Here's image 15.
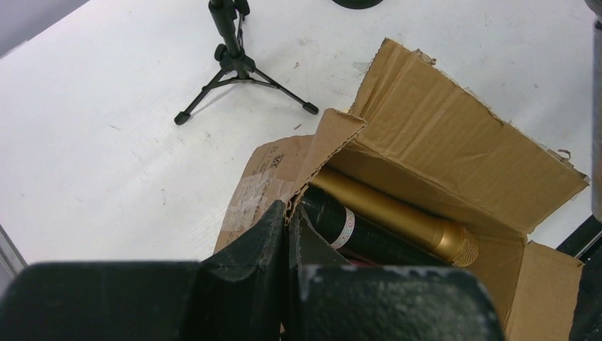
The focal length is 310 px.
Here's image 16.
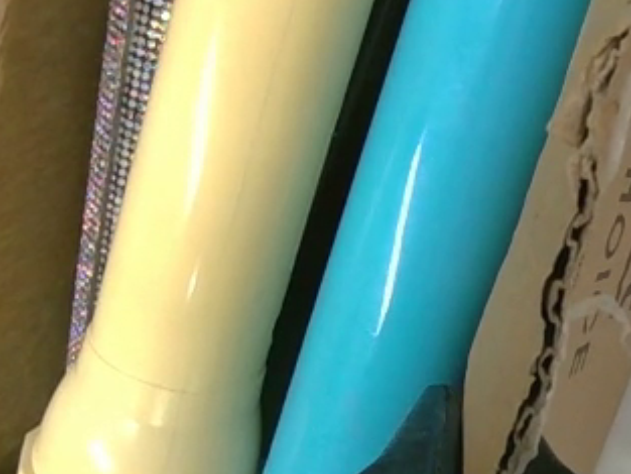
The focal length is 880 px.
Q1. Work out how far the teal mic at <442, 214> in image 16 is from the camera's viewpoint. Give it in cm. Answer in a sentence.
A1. The camera is 14.5 centimetres from the teal mic at <442, 214> in image 16.

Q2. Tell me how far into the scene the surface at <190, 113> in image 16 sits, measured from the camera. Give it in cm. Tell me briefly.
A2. Approximately 15.9 centimetres.

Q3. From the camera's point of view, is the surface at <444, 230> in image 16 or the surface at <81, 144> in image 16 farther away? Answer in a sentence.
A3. The more distant is the surface at <81, 144> in image 16.

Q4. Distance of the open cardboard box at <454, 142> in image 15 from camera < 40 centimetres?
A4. Yes.

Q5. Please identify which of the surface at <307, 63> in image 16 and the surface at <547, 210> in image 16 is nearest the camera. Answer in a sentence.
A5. The surface at <547, 210> in image 16 is nearer the lens.

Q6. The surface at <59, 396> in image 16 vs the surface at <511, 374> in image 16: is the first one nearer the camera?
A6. No.

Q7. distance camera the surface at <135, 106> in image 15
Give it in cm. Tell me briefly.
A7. Estimated at 43.1 centimetres.

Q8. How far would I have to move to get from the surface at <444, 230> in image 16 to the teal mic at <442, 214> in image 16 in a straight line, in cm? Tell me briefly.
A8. Somewhere around 0.3 centimetres.

